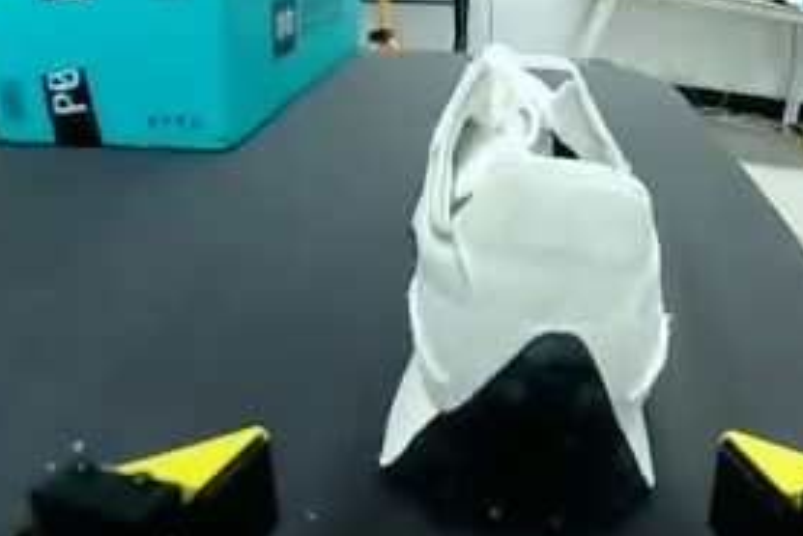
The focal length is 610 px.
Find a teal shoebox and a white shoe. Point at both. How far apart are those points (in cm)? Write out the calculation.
Teal shoebox: pixel (169, 36), depth ≈ 39.7 cm
White shoe: pixel (531, 247), depth ≈ 14.3 cm
Gap in the image plane ≈ 29.0 cm
Depth gap = 39.7 - 14.3 = 25.4 cm
Distance = √(gap in the image plane² + depth gap²) = √(29.0² + 25.4²) = 38.6 cm
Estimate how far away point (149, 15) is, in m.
0.39
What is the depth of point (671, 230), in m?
0.36
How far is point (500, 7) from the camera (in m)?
3.08
